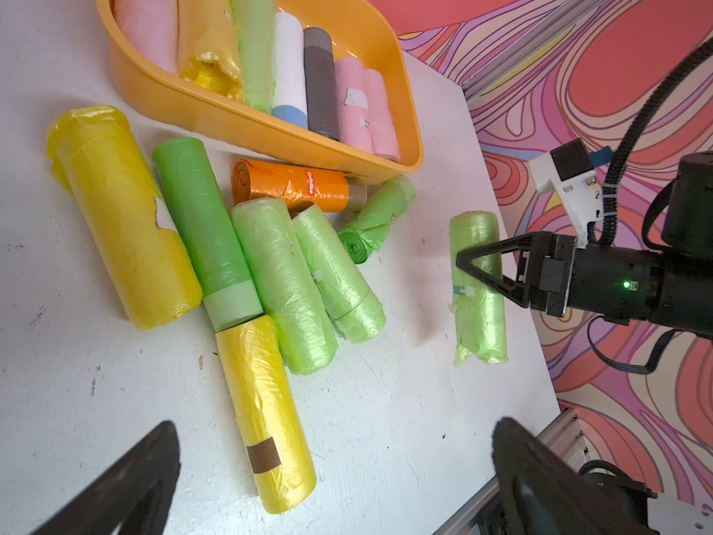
* **nearest to cam (point (320,344)|point (124,183)):** point (124,183)
* **point-to-point distance point (522,152)–point (124,183):** 78.9 centimeters
* **more distant of point (339,245) / point (522,152):** point (522,152)
* **measured distance point (85,48) to point (320,344):** 30.2 centimeters
* **point (214,496) distance to camera:** 22.8 centimeters
* **lens-to-point (50,241) distance:** 19.8 centimeters
* **point (85,48) depth (from camera):** 24.2 centimeters
